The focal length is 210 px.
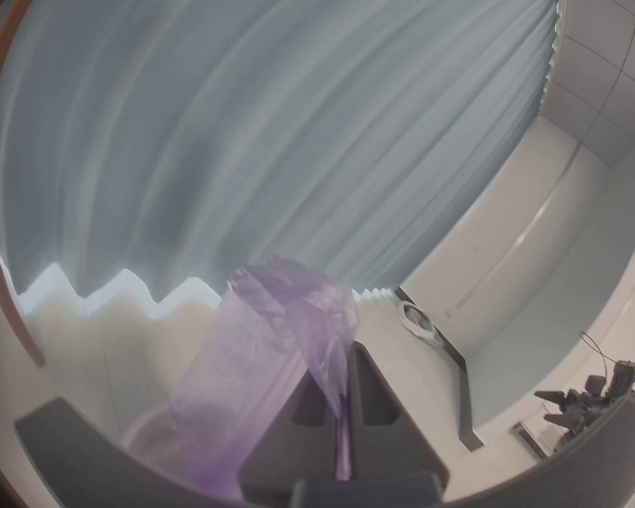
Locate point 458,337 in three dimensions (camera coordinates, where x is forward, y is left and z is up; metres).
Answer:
(1.676, -1.370, -0.853)

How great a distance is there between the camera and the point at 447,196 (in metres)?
1.08

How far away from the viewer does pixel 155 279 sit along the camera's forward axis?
0.44 meters

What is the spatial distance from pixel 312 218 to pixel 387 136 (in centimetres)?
35.7

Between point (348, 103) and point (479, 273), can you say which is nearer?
point (348, 103)

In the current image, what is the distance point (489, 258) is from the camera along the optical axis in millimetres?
1591

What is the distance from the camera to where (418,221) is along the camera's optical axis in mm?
1113

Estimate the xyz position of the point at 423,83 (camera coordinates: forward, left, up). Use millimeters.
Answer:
(448, -316, 522)

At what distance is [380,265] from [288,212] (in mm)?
870

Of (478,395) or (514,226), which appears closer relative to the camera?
(478,395)

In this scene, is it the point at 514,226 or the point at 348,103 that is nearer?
the point at 348,103

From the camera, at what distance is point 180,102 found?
264 mm

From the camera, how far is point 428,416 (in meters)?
0.78

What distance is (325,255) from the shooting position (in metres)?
0.86

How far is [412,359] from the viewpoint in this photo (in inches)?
46.72

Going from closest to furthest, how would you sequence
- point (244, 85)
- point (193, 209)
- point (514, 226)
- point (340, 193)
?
point (244, 85) → point (193, 209) → point (340, 193) → point (514, 226)

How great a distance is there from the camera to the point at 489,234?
1.60 metres

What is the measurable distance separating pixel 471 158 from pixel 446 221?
65.0 centimetres

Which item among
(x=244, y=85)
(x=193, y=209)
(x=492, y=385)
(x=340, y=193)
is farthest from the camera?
(x=492, y=385)

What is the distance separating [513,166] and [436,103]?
1.89 m

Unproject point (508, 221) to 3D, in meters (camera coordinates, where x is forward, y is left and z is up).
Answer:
(1.485, -1.875, 0.293)

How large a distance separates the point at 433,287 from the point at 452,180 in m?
1.25

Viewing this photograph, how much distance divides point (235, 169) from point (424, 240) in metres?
1.42
